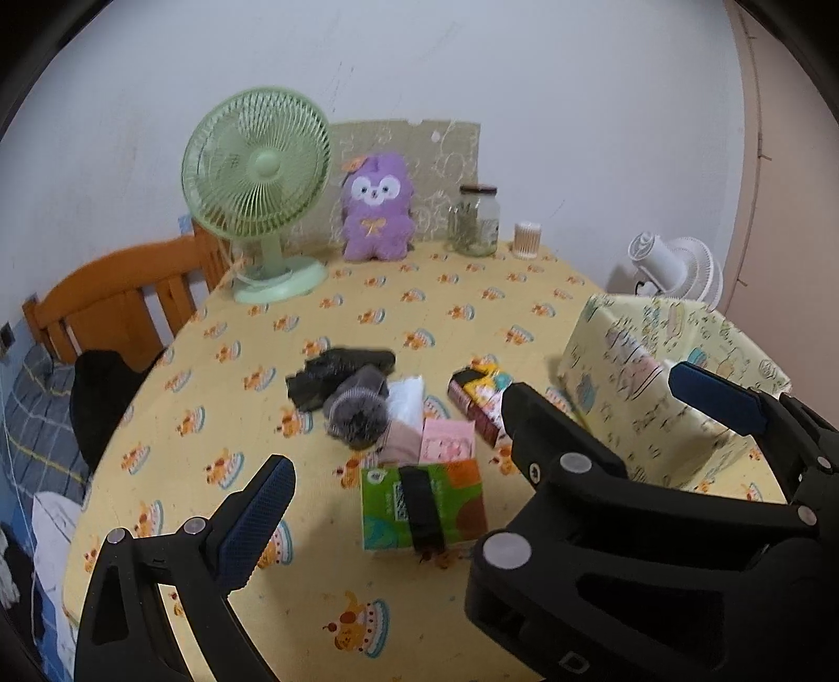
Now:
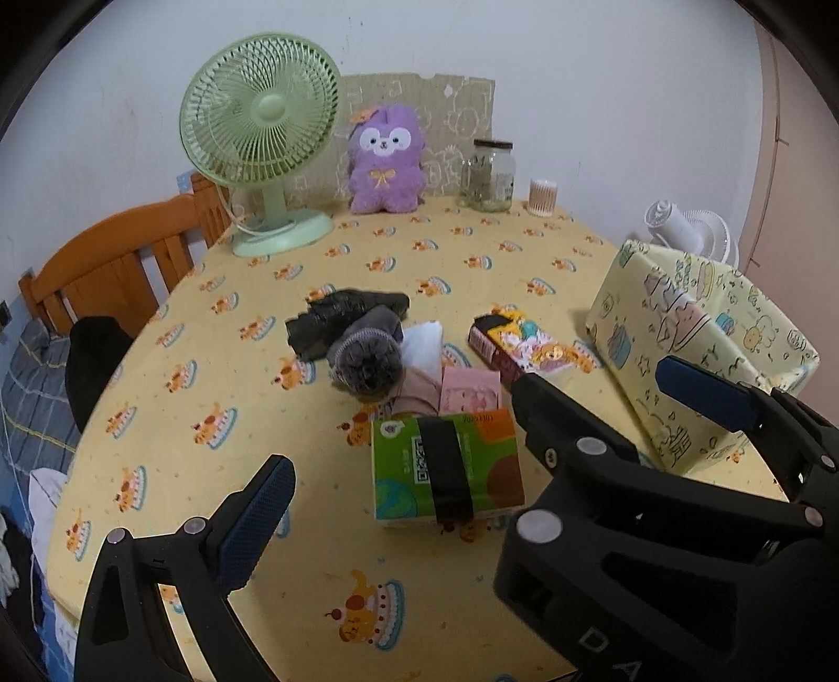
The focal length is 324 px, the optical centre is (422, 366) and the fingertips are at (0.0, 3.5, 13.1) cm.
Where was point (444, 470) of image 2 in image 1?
[420, 509]
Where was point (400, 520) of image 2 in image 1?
[385, 550]
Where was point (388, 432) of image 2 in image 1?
[374, 479]
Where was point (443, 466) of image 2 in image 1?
[419, 506]
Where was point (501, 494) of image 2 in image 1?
[468, 529]
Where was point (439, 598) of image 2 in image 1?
[418, 615]
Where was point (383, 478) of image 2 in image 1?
[370, 516]
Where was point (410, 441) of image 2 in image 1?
[392, 487]
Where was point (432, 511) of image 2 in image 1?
[410, 543]
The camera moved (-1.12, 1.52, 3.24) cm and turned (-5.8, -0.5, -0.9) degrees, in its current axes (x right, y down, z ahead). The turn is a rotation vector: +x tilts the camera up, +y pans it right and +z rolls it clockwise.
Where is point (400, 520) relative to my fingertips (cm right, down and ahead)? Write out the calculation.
Same point in image 1: (385, 550)
Lens distortion: too large to triangulate
Depth ≈ 13.7 cm
Right of the camera ≈ -1.0 cm
Down from the camera ≈ 7.1 cm
From the fingertips = (right, down, depth) − fingertips = (-1.0, 7.1, 13.7) − (0.0, 3.5, 13.1) = (-1.0, 3.6, 0.6) cm
Would the fingertips close on that exact spot? no
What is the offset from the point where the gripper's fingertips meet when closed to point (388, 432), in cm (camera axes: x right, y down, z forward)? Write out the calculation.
Same point in image 1: (374, 479)
Lens distortion: too large to triangulate
Depth ≈ 15.7 cm
Right of the camera = (x − centre x) × depth ÷ focal length = (388 − 422) × 15.7 ÷ 324 = -1.6 cm
Down from the camera = (y − centre y) × depth ÷ focal length = (432 − 366) × 15.7 ÷ 324 = 3.2 cm
From the fingertips = (right, down, depth) − fingertips = (-1.6, 3.2, 15.7) − (0.0, 3.5, 13.1) = (-1.6, -0.3, 2.6) cm
Would the fingertips close on that exact spot? no
